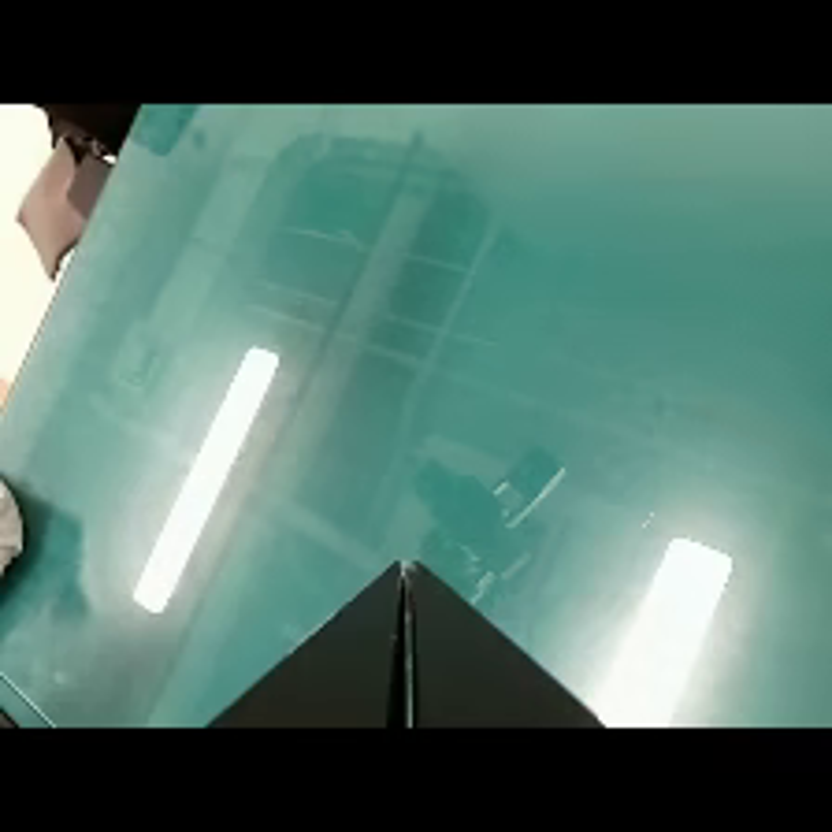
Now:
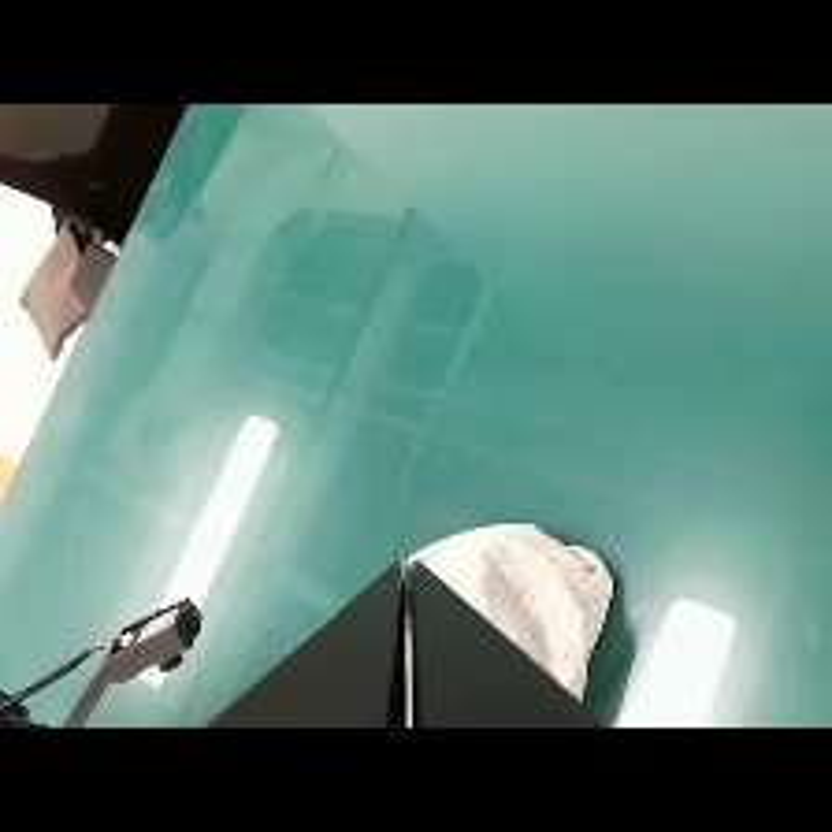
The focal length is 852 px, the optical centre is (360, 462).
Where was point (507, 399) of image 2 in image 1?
[511, 336]
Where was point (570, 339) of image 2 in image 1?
[578, 276]
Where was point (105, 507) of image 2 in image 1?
[104, 436]
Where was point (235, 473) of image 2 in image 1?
[235, 405]
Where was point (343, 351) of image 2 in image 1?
[346, 282]
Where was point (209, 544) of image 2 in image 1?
[208, 475]
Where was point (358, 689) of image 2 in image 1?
on the gripper
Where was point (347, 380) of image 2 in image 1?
[349, 313]
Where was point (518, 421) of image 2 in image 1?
[522, 359]
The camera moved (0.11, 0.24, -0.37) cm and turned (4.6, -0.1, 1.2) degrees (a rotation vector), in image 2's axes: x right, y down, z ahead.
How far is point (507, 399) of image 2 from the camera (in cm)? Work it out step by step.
Match in image 1: (511, 336)
Lens distortion: small
With the camera's turn undone = (511, 336) rotated by (-4.6, 0.1, -1.2) degrees = (509, 402)
Disparity in y = 402 − 399 = 3 px, too small to triangulate
Estimated depth ≈ 55.9 cm
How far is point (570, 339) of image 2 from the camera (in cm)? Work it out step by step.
Match in image 1: (578, 276)
Lens distortion: small
With the camera's turn undone = (578, 276) rotated by (-4.6, 0.1, -1.2) degrees = (573, 342)
Disparity in x = 573 − 570 = 3 px, too small to triangulate
Estimated depth ≈ 54.7 cm
